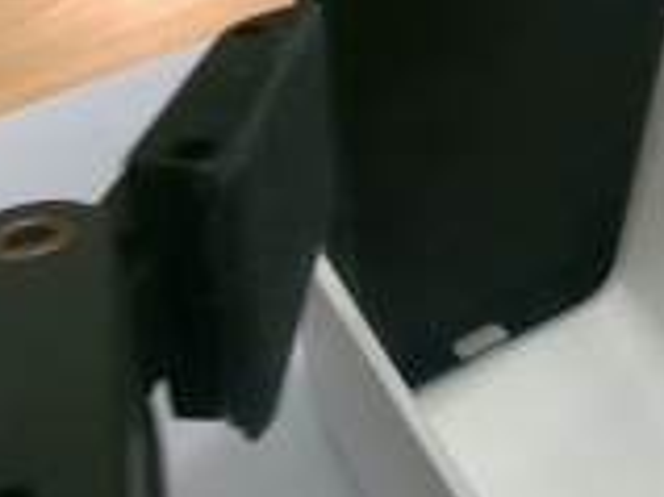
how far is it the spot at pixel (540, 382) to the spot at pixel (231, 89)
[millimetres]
162 millimetres
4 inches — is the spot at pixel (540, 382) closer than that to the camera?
no
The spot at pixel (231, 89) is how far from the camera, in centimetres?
9 centimetres
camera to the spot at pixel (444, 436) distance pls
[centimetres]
23 centimetres
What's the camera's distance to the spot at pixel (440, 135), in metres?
0.17 metres
